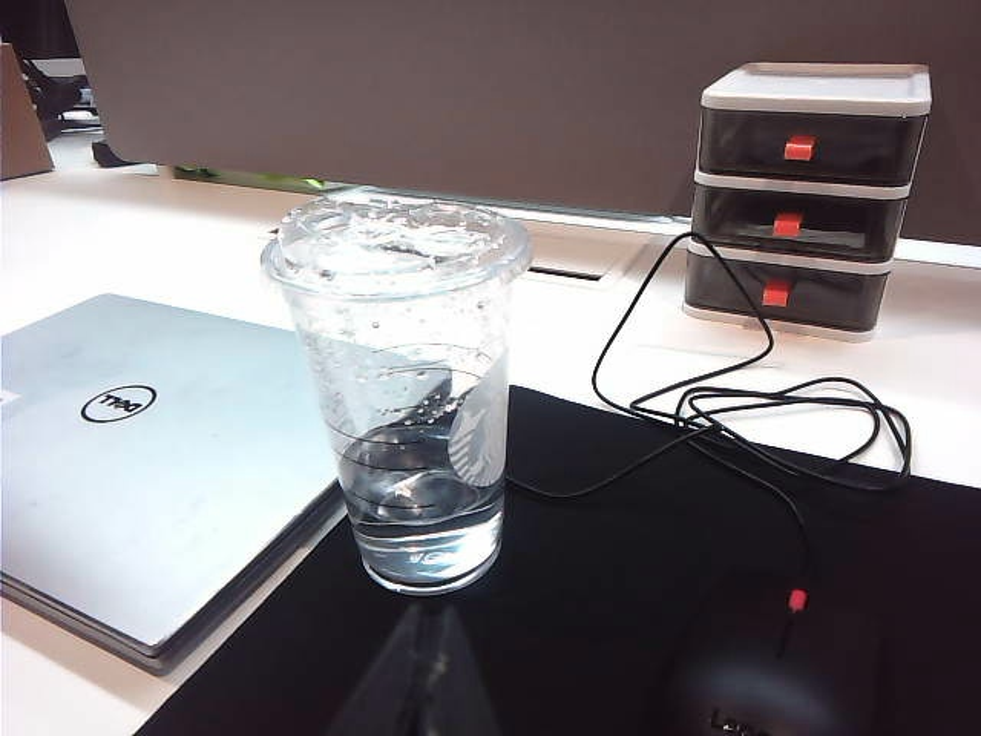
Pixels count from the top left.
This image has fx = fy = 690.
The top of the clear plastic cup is 154 mm above the tabletop.
